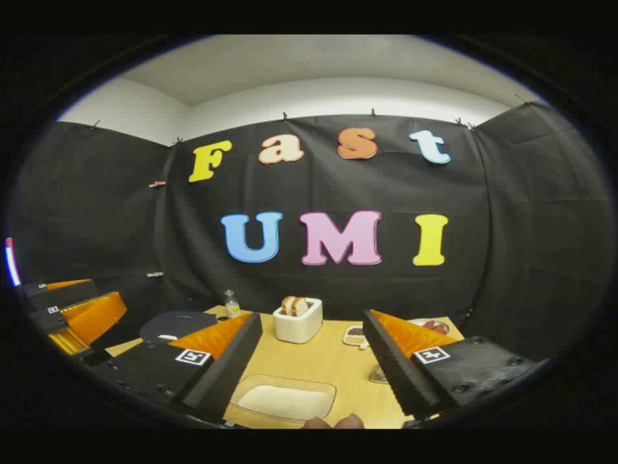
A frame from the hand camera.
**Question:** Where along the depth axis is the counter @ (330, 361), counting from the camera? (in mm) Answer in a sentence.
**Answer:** The counter @ (330, 361) lies at roughly 508 mm from the camera.

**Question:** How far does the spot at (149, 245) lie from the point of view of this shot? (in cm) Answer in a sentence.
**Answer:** The spot at (149, 245) is at a depth of 82.4 cm.

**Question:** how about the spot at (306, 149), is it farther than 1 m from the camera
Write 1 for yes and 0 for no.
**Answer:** 0

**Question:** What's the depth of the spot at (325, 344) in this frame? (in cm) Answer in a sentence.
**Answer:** From the lens, the spot at (325, 344) is about 61.7 cm away.

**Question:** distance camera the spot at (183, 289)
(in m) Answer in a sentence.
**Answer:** From the lens, the spot at (183, 289) is about 0.915 m away.

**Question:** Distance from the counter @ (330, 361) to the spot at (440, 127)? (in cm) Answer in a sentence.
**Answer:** The Euclidean distance from the spot at (440, 127) to the counter @ (330, 361) measures 129.5 cm.

